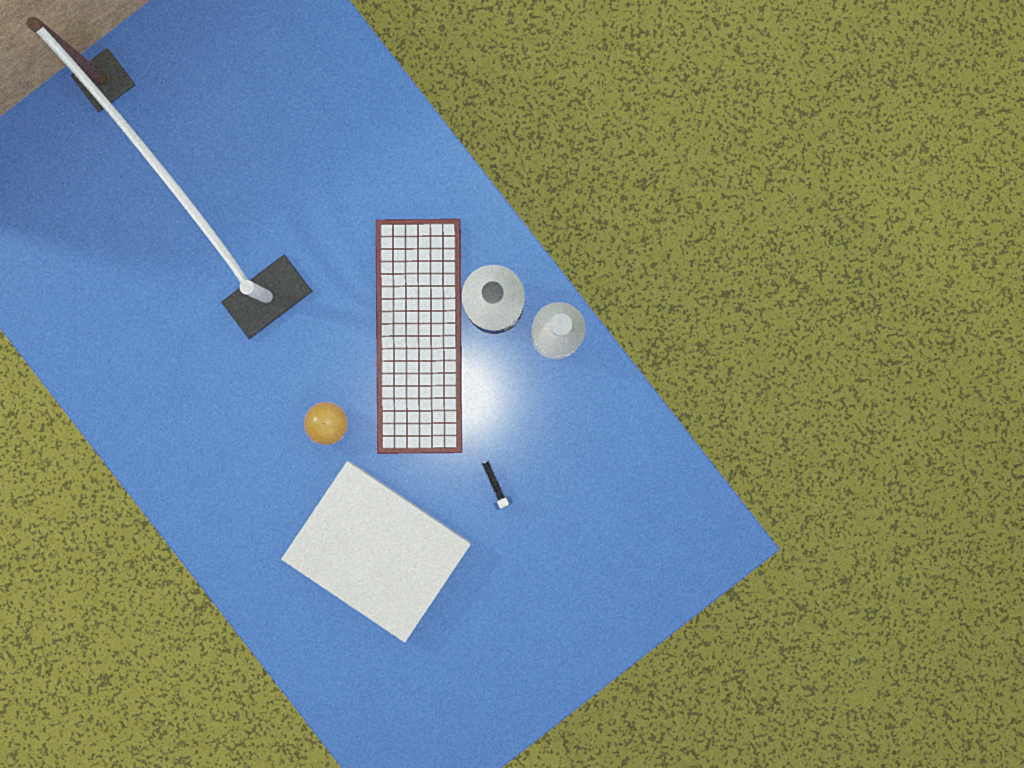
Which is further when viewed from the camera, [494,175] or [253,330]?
[494,175]

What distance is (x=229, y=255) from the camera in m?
2.504

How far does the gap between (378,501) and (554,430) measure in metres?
0.289

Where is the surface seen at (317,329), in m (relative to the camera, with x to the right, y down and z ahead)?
(-0.298, -0.083, 2.660)

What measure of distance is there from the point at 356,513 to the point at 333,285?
0.351m

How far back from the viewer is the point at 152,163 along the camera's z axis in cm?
243.8

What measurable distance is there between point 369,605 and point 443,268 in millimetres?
522

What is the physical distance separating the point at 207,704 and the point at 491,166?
1155 mm

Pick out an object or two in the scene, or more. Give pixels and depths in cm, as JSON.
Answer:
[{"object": "bottle", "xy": [493, 299], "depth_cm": 234.9}, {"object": "box", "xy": [376, 551], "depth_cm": 261.4}]

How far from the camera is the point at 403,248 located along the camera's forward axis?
2.648 meters

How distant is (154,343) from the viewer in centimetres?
265.9

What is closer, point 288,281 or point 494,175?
point 288,281

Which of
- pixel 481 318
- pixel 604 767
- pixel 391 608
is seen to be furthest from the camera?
pixel 604 767

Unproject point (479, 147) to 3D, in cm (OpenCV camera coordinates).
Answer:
(-6.2, -45.1, 330.9)

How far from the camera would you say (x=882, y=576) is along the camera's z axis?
3293mm

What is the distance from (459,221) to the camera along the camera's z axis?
2.649 m

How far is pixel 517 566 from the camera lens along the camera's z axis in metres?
2.653

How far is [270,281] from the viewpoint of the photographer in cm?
264.6
